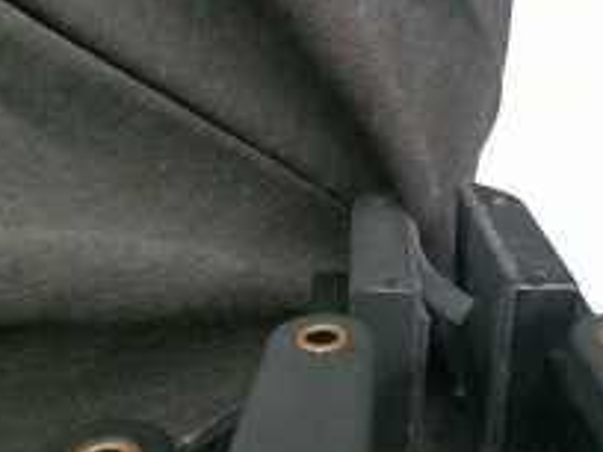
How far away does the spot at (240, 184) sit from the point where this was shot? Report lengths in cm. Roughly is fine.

The camera is separated from the spot at (240, 184) by 13 cm.

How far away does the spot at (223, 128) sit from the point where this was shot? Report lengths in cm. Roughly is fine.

The camera is separated from the spot at (223, 128) by 13 cm.

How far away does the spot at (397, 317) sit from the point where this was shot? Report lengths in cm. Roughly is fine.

The camera is separated from the spot at (397, 317) by 8 cm.

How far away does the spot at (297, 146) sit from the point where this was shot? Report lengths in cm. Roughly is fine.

The camera is separated from the spot at (297, 146) by 13 cm.

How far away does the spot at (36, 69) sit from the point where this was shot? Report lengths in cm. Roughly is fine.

The camera is separated from the spot at (36, 69) by 13 cm.

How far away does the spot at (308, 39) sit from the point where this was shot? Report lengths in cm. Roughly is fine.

The camera is separated from the spot at (308, 39) by 11 cm.

